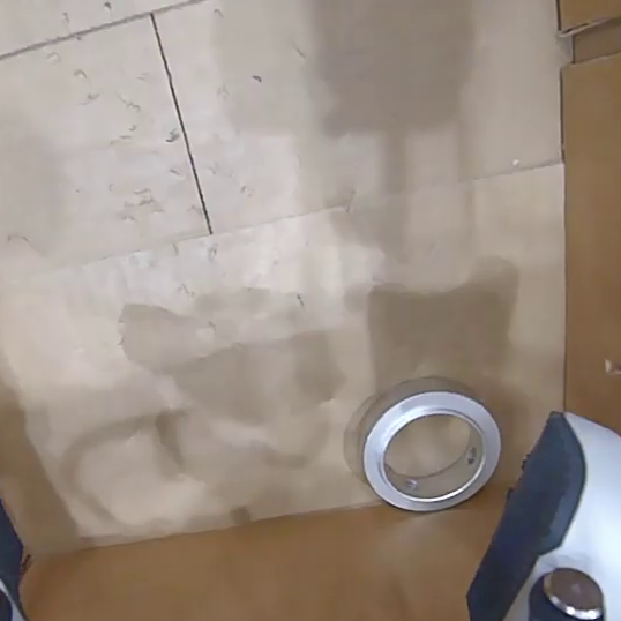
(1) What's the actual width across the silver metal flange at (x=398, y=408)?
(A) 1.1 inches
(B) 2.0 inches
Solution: B
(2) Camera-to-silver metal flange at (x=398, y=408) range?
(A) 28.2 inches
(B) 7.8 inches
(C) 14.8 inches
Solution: B
